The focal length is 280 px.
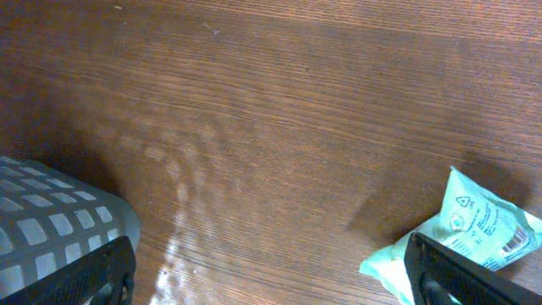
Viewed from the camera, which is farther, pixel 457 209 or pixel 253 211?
pixel 253 211

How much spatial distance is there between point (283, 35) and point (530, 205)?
0.870 feet

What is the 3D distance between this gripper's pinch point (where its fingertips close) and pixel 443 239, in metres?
0.175

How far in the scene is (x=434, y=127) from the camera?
24.4 centimetres

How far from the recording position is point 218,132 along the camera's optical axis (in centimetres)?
28.9

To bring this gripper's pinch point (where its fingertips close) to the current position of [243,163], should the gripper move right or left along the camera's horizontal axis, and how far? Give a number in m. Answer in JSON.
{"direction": "left", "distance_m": 0.028}

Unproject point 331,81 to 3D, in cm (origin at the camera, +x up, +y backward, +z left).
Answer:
(6.8, -26.3, -5.7)

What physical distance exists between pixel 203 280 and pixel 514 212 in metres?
0.286

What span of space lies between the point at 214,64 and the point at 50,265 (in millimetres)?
219

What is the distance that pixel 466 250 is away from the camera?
0.203 meters

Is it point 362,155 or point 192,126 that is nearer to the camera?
point 362,155

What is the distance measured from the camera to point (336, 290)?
265mm

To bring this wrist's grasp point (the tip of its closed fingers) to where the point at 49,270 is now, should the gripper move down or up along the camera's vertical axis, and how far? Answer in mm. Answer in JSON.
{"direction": "down", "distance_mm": 48}

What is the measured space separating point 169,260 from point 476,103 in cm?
34.0

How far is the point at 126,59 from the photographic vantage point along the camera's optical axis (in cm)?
31.2

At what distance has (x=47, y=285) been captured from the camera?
62 mm

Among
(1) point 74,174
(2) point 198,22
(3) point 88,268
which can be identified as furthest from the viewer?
(1) point 74,174

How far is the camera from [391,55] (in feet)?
0.823

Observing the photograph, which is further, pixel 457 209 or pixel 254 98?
pixel 254 98

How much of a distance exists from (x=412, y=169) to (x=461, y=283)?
0.649 ft

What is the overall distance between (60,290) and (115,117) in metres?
0.295

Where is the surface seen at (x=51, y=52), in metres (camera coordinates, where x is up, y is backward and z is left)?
(0.123, -0.335, 0.271)

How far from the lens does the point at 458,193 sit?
0.208 m

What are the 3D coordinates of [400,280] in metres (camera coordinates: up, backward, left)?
(-0.098, -0.210, -0.099)

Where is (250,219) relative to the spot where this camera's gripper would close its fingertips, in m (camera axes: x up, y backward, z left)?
(-0.034, -0.188, 0.021)

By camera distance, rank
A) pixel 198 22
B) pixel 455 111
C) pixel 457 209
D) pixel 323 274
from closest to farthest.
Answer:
1. pixel 457 209
2. pixel 455 111
3. pixel 323 274
4. pixel 198 22

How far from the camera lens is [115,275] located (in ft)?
0.275
